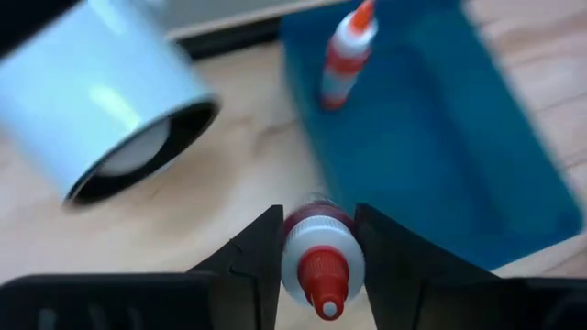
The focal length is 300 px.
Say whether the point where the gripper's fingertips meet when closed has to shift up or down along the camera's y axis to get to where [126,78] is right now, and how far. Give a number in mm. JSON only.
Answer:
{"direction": "up", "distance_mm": 61}

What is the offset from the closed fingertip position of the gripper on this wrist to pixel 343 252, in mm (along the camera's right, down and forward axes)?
(6, 9, -12)

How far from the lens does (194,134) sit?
21.0cm

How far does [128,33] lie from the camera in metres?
0.152

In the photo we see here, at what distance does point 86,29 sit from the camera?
0.450 ft

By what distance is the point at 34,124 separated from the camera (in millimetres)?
130

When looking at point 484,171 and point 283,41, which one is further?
point 484,171

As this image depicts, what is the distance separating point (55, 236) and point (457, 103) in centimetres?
40.3

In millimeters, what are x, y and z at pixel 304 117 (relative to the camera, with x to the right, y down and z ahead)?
(8, -46, 277)

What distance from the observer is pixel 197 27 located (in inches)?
11.85

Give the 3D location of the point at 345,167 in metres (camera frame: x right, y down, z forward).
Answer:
(0.049, 0.000, 0.292)

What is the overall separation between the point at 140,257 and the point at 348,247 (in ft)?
0.718

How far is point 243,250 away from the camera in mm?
70

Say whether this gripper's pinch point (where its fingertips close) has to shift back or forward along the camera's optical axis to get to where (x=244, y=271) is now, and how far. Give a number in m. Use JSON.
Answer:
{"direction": "back", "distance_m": 0.049}

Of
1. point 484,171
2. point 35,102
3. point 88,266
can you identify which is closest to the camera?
point 35,102

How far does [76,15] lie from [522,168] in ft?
1.132

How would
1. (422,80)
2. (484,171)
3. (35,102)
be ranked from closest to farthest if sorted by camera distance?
(35,102)
(484,171)
(422,80)

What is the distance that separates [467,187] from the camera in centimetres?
30.4

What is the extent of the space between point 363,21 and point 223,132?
16.0cm

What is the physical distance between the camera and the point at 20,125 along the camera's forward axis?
13.2 cm

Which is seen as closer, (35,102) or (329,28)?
(35,102)

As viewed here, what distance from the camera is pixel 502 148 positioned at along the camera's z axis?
28.3 centimetres

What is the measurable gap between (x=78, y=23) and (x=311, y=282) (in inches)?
6.05

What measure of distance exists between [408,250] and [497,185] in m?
0.288

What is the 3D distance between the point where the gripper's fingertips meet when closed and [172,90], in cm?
10.2

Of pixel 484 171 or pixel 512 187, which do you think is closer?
pixel 512 187

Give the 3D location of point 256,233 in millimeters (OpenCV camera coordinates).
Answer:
(-11, 18, 80)
